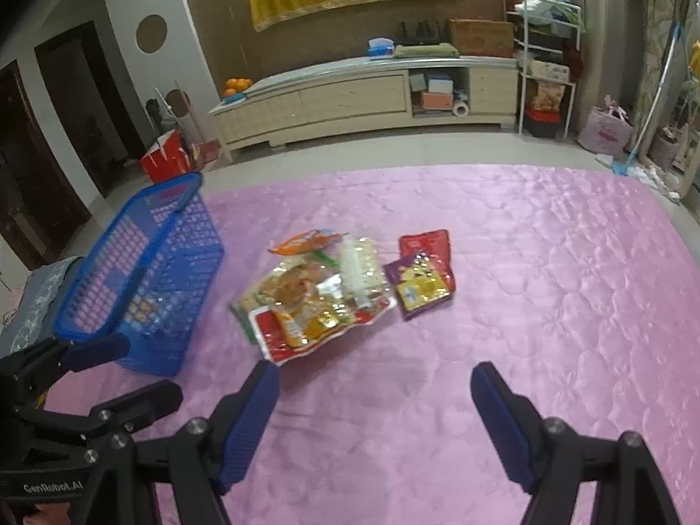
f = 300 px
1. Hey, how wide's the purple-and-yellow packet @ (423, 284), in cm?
Approx. 5.0 cm.
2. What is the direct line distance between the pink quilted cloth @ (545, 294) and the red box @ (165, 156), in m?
Approx. 1.785 m.
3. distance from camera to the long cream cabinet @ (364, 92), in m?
Approx. 1.279 m.
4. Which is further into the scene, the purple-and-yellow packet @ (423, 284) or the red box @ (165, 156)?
The red box.
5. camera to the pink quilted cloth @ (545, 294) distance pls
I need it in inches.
Approx. 11.3 in.
